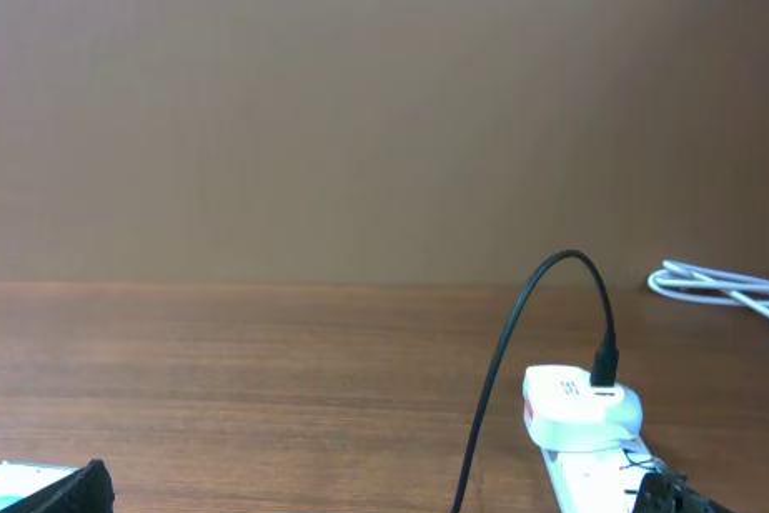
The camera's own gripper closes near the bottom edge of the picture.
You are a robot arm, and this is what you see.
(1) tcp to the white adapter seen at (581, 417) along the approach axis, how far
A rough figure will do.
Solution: Approximately 205 millimeters.
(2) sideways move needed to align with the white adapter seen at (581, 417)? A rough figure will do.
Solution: Should be 129 millimeters to the right.
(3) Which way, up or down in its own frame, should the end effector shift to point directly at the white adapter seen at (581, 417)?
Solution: Go down.
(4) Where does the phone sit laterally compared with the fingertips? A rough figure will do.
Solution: Roughly 236 millimeters to the left.
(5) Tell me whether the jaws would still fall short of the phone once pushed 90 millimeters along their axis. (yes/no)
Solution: Yes.
